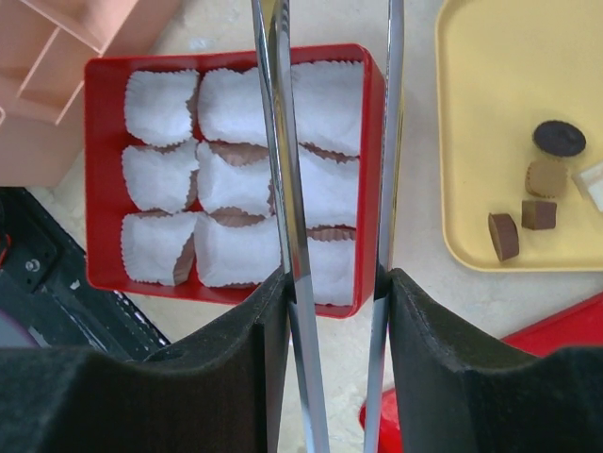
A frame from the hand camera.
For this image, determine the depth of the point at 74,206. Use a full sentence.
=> In this image, the depth of the point at 74,206 is roughly 0.461 metres.
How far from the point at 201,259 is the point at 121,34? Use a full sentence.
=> Taking depth into account, the point at 121,34 and the point at 201,259 are 0.210 metres apart.
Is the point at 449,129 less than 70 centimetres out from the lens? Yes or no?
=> yes
